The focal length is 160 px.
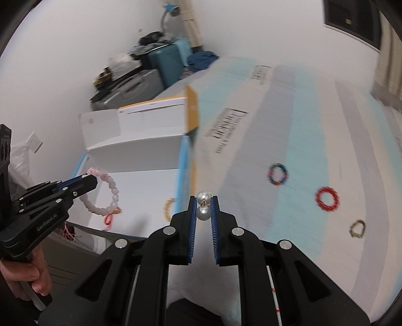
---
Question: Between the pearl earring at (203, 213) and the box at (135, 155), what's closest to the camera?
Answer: pearl earring

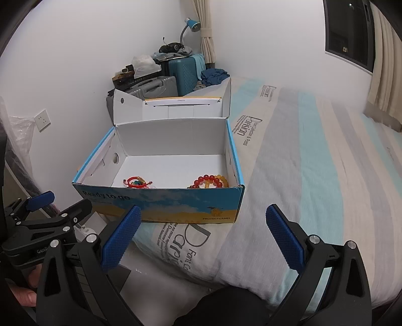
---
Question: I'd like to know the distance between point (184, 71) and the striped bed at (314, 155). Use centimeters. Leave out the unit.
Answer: 99.1

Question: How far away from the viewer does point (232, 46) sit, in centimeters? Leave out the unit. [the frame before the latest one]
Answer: 94.6

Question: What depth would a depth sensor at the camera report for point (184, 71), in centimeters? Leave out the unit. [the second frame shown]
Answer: 98.0

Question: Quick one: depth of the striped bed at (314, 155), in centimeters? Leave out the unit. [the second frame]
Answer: 45.4

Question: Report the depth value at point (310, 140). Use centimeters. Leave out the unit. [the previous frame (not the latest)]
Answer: 44.2

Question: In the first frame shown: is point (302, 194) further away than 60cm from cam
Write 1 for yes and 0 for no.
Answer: 0

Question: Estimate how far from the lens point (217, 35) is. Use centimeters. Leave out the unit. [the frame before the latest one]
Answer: 91.0

